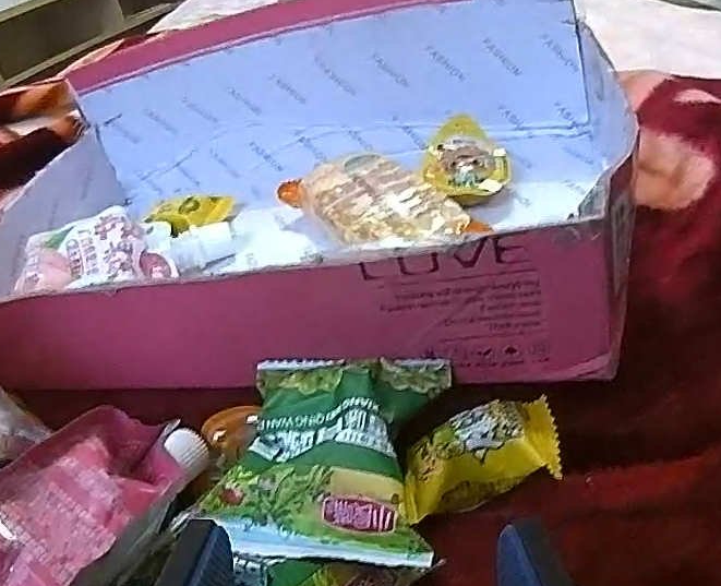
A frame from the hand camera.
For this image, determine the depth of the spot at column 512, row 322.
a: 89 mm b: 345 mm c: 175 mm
c
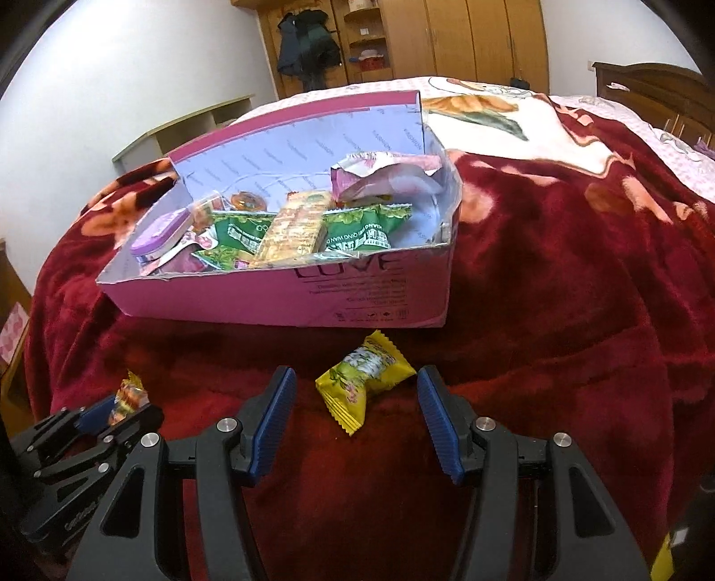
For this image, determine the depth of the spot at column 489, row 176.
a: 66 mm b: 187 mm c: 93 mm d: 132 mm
b
